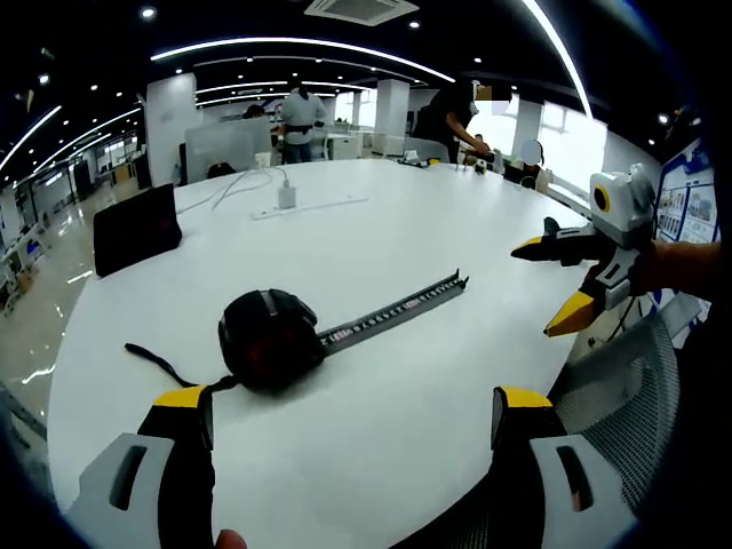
- further back: the spot at (490,316) or the spot at (378,204): the spot at (378,204)
- the spot at (557,348) z distance from camera: 256 mm
- depth reading for the spot at (310,148): 2677 mm
- the spot at (495,126) vs the spot at (452,312) nearer camera: the spot at (452,312)
- the spot at (239,95) observed depth: 4560 mm
